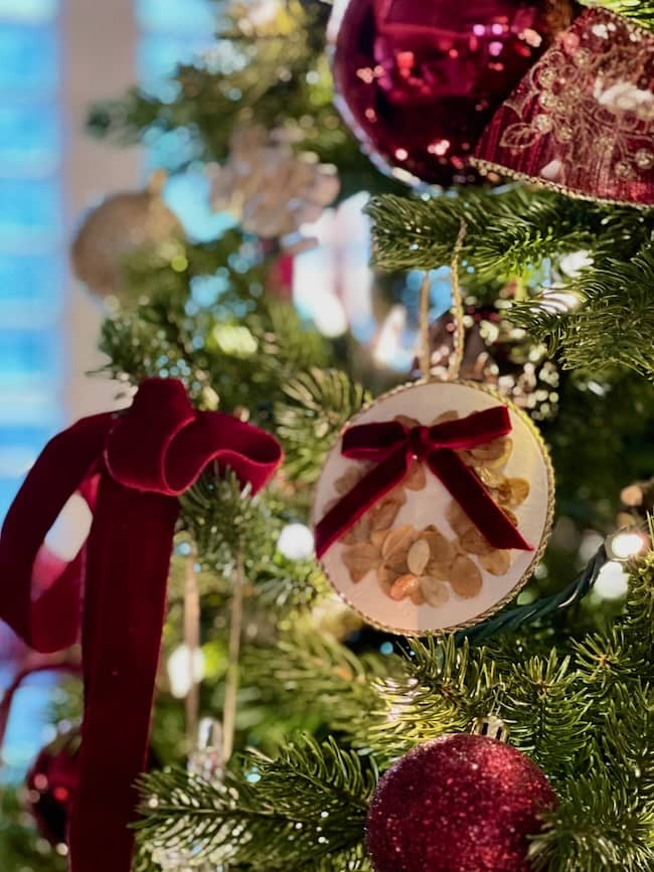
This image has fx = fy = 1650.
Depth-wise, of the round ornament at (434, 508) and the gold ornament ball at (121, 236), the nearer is the round ornament.
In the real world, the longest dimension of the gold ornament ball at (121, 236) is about 74 millimetres.
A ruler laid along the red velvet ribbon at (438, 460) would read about 71 millimetres.
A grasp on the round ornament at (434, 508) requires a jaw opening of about 78 millimetres.
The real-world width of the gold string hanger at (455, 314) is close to 15 millimetres.
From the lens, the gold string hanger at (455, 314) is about 589 millimetres away.
